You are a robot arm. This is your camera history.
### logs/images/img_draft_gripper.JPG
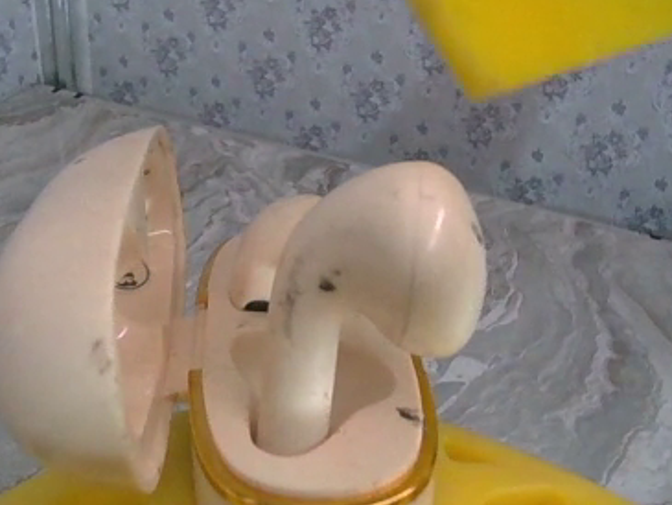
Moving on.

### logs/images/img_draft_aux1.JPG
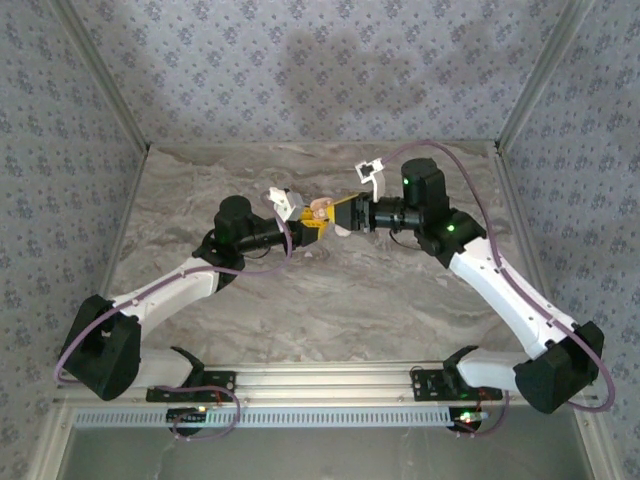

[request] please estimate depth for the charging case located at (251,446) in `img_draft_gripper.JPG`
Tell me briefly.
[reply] Close to 6.7 centimeters.
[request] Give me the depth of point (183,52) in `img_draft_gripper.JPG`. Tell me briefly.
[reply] About 75.3 centimeters.
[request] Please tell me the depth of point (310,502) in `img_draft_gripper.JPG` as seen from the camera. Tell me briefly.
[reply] Maybe 6.3 centimeters.
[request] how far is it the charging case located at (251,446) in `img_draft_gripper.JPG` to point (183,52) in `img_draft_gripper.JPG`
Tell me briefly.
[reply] About 74.1 centimeters.
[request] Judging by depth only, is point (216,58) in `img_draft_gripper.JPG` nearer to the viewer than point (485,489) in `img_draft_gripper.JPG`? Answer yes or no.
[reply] No
